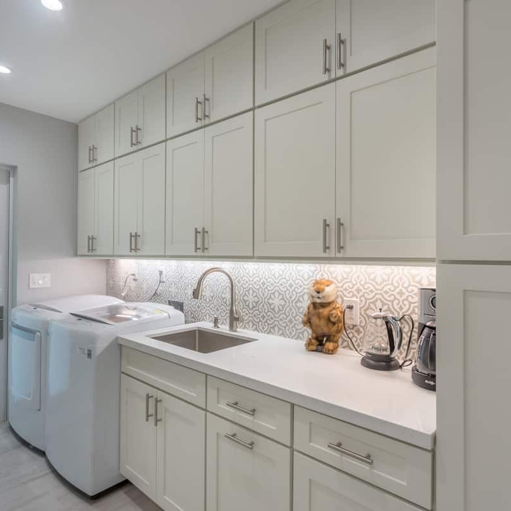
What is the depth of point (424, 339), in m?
1.248
